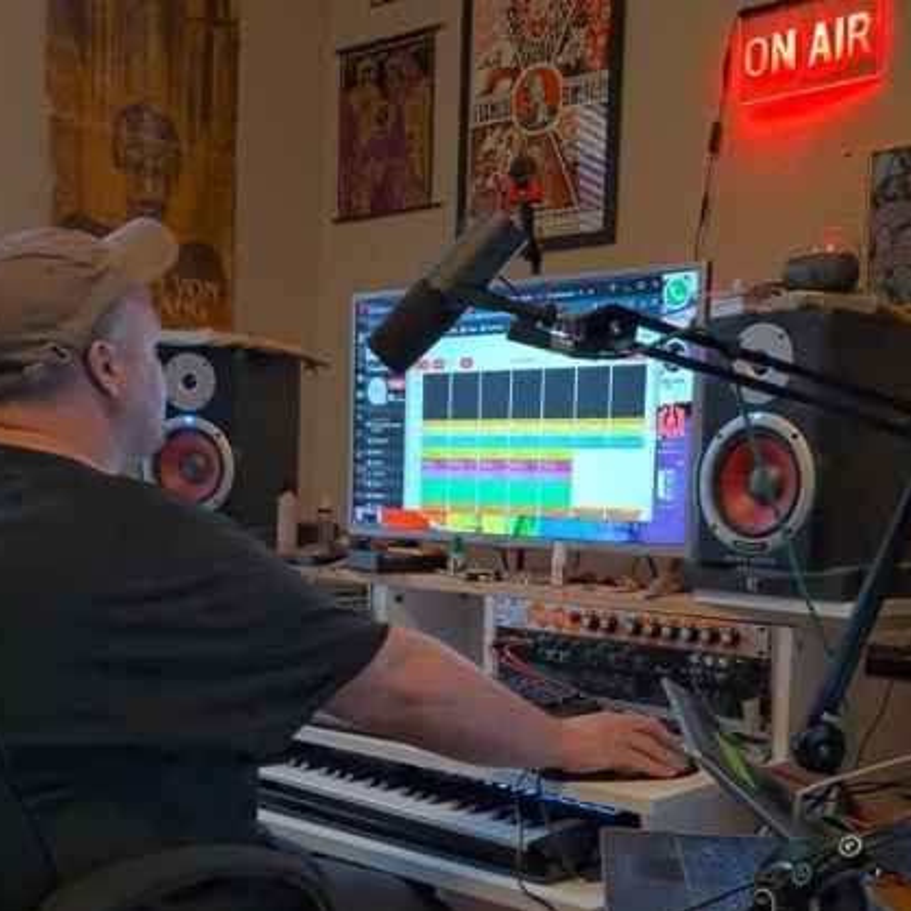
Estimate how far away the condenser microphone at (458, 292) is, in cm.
100.2
